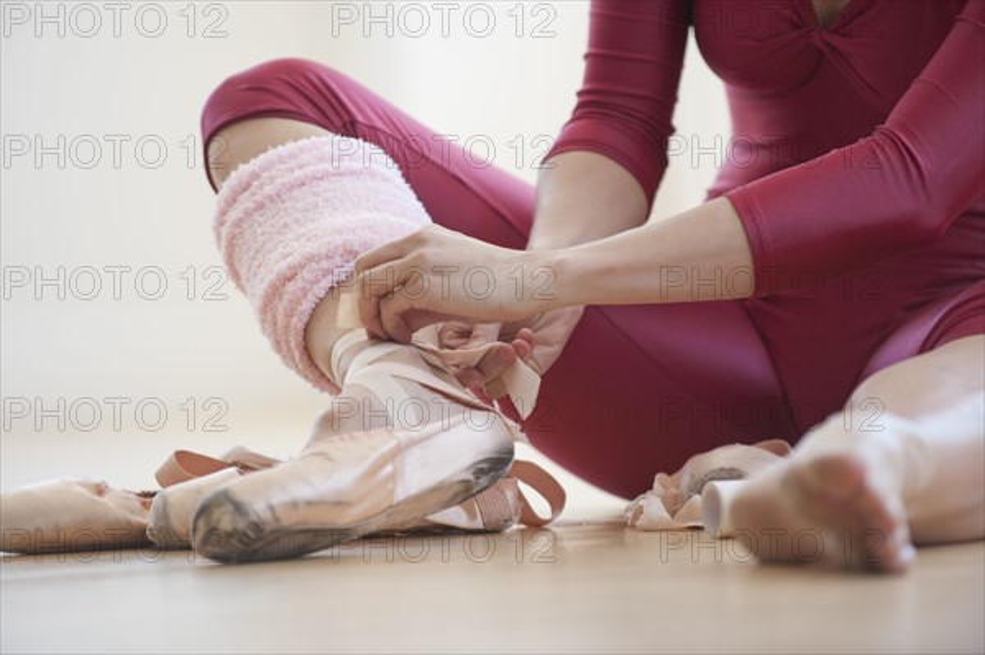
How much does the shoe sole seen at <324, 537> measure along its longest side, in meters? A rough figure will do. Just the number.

0.20

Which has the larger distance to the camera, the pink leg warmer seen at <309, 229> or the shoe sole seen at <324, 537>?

pink leg warmer

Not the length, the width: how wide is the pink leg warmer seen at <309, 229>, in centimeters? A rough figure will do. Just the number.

11

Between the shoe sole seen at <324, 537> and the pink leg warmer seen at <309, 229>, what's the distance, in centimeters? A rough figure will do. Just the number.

29

